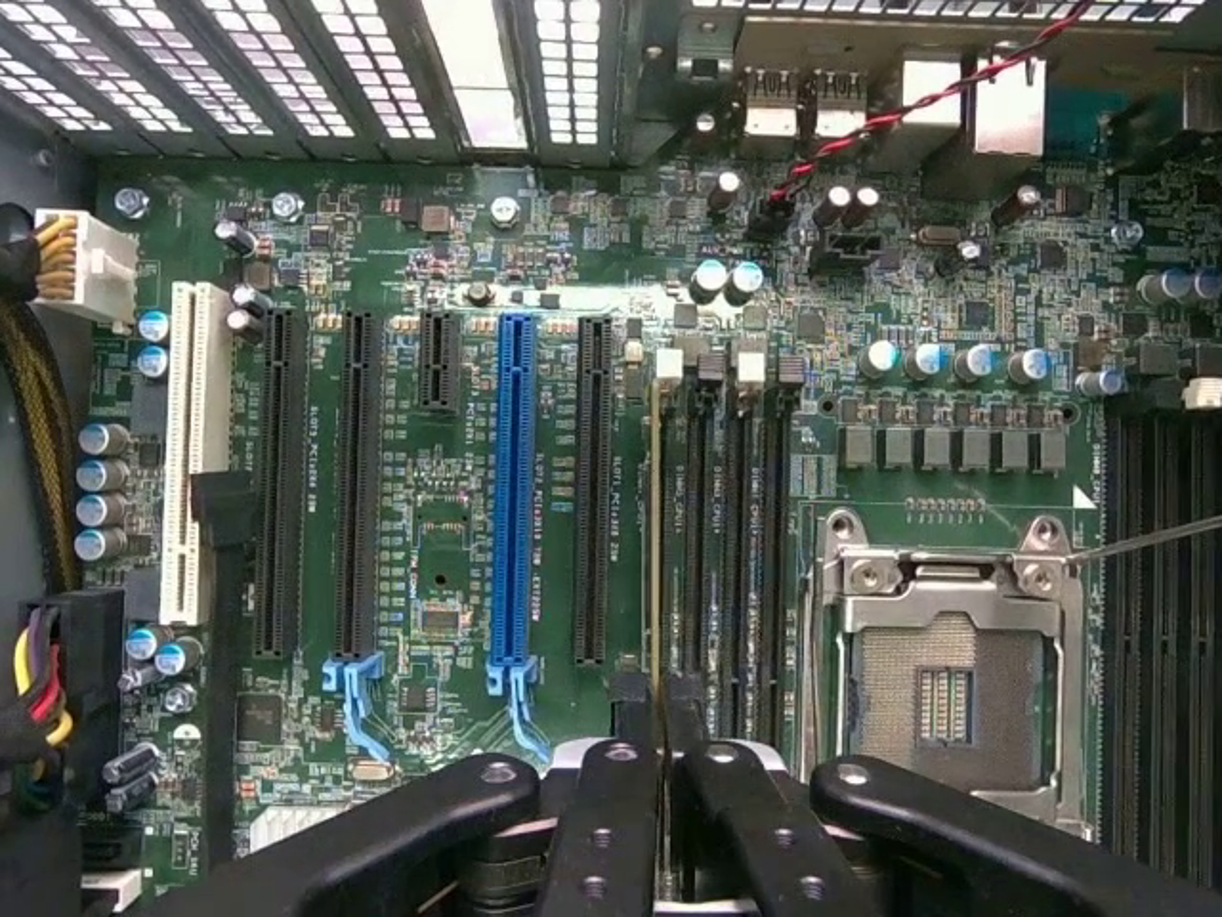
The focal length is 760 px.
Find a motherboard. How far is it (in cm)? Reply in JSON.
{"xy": [569, 430], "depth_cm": 20.2}
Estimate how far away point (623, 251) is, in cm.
20.4
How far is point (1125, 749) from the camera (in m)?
0.199
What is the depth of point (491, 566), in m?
0.194
